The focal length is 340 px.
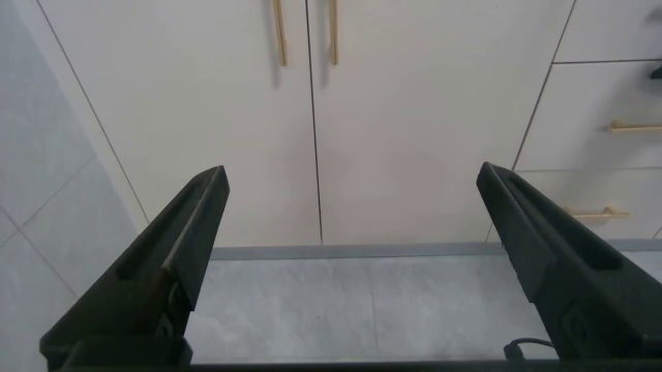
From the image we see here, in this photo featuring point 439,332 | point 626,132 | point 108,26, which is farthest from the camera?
point 439,332

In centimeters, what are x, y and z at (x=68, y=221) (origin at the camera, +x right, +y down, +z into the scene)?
(-46.0, 5.9, 57.5)

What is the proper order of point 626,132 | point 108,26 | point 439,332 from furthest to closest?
point 439,332
point 626,132
point 108,26

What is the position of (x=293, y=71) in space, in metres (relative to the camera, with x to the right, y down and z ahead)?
(-0.063, -0.198, 0.564)

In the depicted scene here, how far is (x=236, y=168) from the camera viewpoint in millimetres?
691

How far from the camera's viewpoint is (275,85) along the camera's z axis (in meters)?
0.58

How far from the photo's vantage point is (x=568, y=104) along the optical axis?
61.5 cm

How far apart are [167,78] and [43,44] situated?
0.19 m

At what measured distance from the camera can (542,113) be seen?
0.62 metres

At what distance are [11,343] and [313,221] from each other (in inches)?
21.72

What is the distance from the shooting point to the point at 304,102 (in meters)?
0.60

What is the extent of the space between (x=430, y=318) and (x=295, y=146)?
0.53 metres

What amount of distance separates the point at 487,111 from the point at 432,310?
49.5cm

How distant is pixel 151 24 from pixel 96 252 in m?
0.44

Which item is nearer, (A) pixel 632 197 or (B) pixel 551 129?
(B) pixel 551 129

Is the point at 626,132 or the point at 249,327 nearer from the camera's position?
the point at 626,132

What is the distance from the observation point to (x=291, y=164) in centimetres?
68.8

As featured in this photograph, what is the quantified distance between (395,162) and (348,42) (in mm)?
262

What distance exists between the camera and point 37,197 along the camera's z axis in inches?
20.25

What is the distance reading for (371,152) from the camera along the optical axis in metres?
0.67

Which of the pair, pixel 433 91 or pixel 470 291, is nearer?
pixel 433 91

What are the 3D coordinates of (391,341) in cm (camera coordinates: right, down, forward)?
(14.2, 35.6, 76.9)

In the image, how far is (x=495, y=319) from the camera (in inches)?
31.42
